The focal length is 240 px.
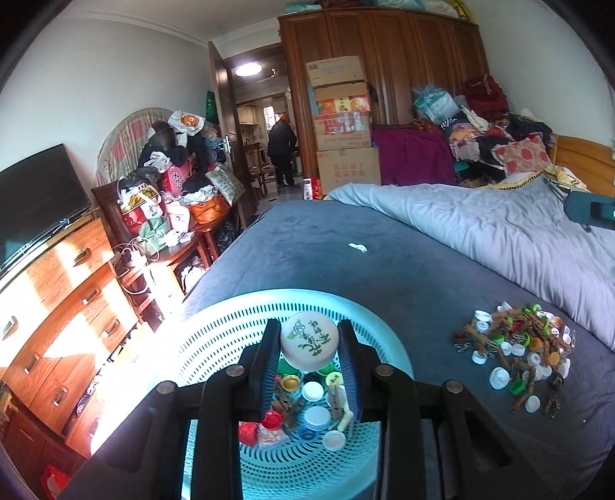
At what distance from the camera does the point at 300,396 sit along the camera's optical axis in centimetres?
31.5

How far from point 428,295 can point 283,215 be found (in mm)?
790

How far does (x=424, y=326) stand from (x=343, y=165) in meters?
1.382

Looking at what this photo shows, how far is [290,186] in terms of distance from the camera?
4137 mm

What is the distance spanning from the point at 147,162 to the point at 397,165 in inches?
68.84

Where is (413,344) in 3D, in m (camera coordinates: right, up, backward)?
(0.199, -0.153, -0.393)

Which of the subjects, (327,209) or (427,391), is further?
(327,209)

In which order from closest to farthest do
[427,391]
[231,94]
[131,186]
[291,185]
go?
1. [427,391]
2. [131,186]
3. [231,94]
4. [291,185]

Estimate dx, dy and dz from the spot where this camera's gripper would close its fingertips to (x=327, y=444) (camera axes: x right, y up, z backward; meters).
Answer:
(0.026, -0.200, -0.108)

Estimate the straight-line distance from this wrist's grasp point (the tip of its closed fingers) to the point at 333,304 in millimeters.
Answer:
236

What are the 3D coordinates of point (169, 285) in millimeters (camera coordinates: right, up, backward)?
(-788, -125, -1167)

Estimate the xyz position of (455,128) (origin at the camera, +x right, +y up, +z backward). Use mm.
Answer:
(1112, 1014, -1294)

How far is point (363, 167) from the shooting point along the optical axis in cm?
151.5

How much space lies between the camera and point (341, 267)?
66.1 centimetres

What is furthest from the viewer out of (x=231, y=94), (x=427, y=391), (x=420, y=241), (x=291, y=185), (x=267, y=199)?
(x=291, y=185)

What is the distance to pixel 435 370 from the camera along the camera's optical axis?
0.329m

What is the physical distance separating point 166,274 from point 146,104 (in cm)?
144.6

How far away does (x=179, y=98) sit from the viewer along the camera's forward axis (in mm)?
1584

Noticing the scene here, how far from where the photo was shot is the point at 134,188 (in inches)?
41.93

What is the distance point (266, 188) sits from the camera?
13.278 feet

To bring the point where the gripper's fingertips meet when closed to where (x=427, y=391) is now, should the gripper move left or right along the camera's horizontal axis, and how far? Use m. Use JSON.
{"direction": "right", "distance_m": 0.043}

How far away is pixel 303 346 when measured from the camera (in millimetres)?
105

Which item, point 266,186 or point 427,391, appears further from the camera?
point 266,186

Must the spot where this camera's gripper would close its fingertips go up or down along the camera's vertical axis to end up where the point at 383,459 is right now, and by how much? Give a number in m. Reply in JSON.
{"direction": "down", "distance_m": 0.018}

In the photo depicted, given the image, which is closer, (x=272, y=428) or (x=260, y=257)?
(x=272, y=428)

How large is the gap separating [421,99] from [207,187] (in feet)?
5.877

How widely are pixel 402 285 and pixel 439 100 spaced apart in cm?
163.1
